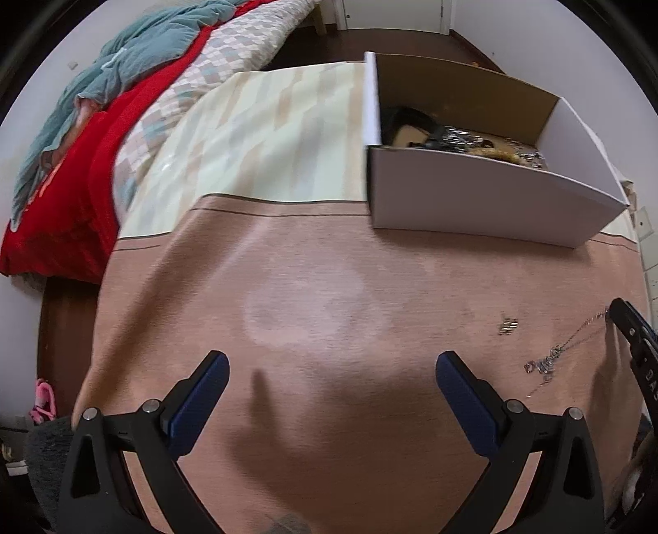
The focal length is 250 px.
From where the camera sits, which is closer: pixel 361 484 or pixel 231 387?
pixel 361 484

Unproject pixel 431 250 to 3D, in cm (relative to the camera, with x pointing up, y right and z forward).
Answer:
(1.8, 6.3, 14.8)

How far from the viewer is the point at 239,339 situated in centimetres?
14.5

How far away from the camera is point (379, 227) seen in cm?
15.5

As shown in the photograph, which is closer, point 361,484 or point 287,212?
point 361,484

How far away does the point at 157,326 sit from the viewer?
14.8cm

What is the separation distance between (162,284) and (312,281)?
0.106m

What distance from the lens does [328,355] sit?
0.136 metres

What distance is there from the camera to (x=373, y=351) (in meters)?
0.134

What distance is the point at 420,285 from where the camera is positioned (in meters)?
0.143

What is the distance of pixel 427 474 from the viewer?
0.345ft

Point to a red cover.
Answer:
[62,197]

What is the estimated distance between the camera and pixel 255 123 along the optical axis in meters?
0.204

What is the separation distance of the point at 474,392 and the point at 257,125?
261mm

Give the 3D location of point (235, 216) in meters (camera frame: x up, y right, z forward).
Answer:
(0.044, -0.067, 0.163)

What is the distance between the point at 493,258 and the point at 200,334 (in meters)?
0.199

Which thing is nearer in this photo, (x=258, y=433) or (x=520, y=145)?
(x=258, y=433)

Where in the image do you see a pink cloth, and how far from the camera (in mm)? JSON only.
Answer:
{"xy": [329, 288], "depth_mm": 149}

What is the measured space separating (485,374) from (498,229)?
0.091m
